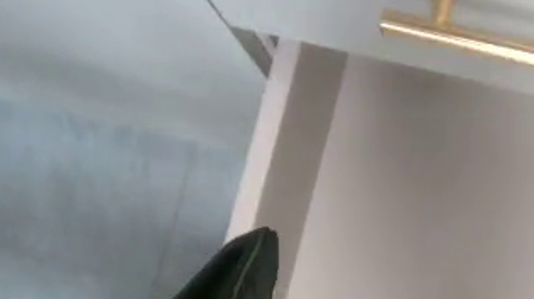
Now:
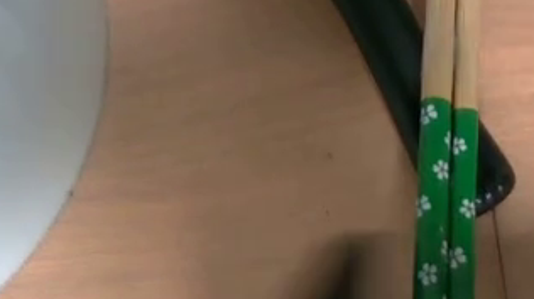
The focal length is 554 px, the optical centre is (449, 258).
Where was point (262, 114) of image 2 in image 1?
out of view
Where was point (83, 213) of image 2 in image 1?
out of view
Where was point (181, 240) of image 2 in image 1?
out of view
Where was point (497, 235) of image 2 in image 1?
out of view
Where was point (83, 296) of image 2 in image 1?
out of view
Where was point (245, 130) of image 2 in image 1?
out of view
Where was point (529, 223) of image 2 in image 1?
out of view
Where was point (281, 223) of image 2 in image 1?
out of view
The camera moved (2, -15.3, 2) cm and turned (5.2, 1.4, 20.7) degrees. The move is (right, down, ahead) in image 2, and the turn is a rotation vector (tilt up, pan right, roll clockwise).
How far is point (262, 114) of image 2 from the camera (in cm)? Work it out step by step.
Same point in image 1: out of view, so can't triangulate
Estimated depth ≈ 15.6 cm
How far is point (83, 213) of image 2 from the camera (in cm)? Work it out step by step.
Same point in image 1: out of view, so can't triangulate
Estimated depth ≈ 14.9 cm
